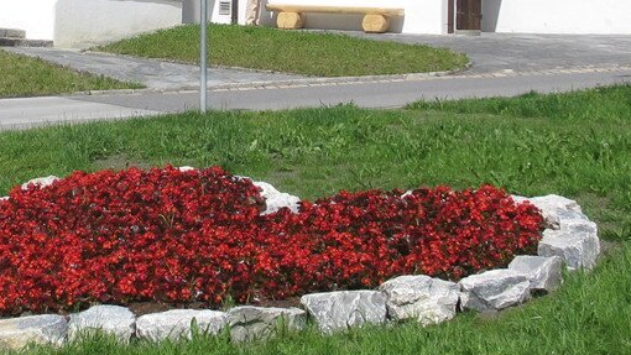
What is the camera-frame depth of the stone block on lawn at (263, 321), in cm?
613.3
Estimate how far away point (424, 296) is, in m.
6.320
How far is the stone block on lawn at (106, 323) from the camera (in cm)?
604.7
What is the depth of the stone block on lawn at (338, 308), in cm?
623.0
